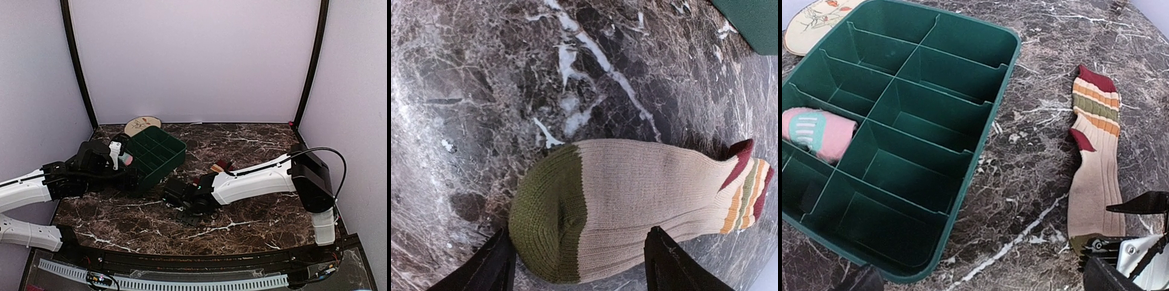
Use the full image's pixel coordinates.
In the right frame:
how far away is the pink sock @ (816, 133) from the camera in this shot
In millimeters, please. 228 millimeters.
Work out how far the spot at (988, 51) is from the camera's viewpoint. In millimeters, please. 339 millimeters.
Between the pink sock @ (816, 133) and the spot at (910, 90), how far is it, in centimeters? 11 centimeters.
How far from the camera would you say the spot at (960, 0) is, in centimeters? 47 centimeters.
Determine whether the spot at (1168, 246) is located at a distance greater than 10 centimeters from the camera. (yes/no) Yes.
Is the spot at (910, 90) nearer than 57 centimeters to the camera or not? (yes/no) Yes.
